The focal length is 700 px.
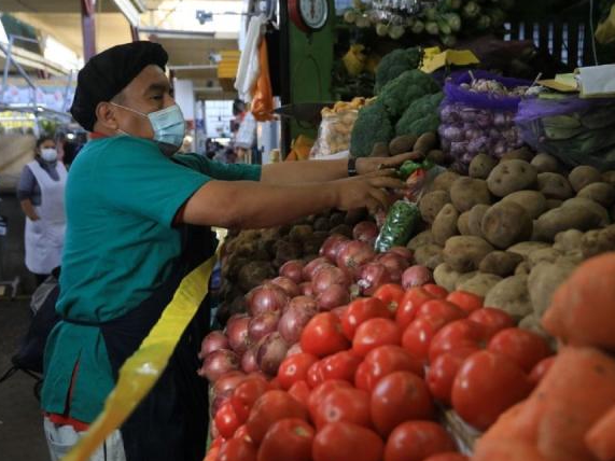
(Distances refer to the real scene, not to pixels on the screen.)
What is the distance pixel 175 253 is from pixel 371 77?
4.64 m

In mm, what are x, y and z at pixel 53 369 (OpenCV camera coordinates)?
(-1063, 584, 2983)

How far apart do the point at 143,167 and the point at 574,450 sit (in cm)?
204

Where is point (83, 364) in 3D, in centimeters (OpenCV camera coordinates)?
(-92, 55, 291)

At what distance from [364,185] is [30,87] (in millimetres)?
12837

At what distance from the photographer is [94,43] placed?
512 inches

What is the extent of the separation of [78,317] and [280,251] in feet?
3.36

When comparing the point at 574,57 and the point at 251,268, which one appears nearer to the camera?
the point at 251,268

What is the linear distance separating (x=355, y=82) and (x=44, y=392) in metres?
4.91

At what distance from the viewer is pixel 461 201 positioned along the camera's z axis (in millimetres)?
2837

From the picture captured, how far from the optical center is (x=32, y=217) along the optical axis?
29.4 feet

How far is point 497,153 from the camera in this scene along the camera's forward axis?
3378 millimetres

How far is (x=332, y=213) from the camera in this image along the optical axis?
3.76 metres

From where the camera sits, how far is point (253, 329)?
2661mm

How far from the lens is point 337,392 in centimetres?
169

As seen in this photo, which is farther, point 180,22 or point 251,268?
point 180,22

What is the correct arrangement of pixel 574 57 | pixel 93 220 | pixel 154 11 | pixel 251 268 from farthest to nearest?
pixel 154 11, pixel 574 57, pixel 251 268, pixel 93 220

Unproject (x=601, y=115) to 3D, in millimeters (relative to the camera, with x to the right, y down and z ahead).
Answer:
(1318, -514, 3119)

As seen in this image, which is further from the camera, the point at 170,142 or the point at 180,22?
the point at 180,22

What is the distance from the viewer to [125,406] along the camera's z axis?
4.86 ft

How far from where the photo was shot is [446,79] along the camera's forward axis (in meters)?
4.10

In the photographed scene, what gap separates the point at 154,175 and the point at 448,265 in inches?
45.3

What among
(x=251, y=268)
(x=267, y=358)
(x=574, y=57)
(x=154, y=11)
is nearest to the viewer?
(x=267, y=358)
